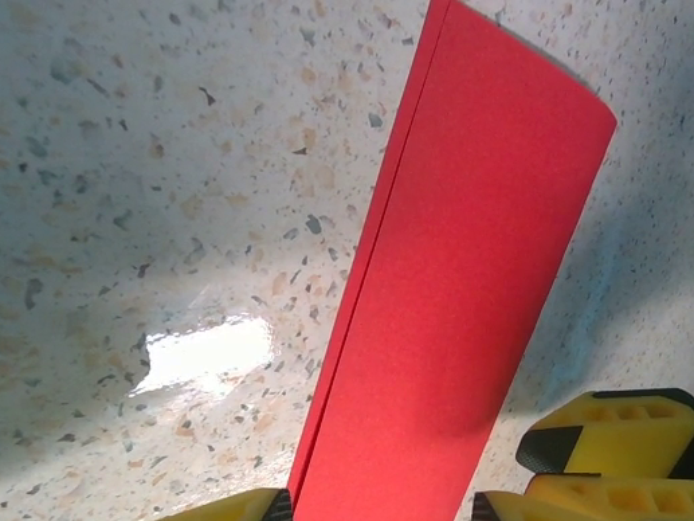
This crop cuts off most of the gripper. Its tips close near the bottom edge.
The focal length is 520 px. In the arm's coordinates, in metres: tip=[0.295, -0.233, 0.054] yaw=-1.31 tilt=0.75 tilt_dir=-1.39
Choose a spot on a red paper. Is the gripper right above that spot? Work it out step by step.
Red paper: at (498, 141)
Spot straight below the gripper: (251, 398)
Offset right in the image ≈ 0.083 m
Offset up in the image ≈ 0.047 m
Image right, in the arm's axes = (cos(yaw), sin(yaw)) = (cos(-1.31), sin(-1.31)) = (0.258, -0.966)
Image up, in the arm's axes = (-sin(yaw), cos(yaw)) = (0.966, 0.258)
Move = offset right × image right + offset up × image up = 0.083 × (0.258, -0.966) + 0.047 × (0.966, 0.258) = (0.067, -0.068) m
New position = tip + move = (0.295, -0.233) + (0.067, -0.068) = (0.362, -0.301) m
Distance to move = √(0.067² + (-0.068)²) = 0.095 m
Lined up (within 0.02 m)? 0.095 ≥ 0.02, so no
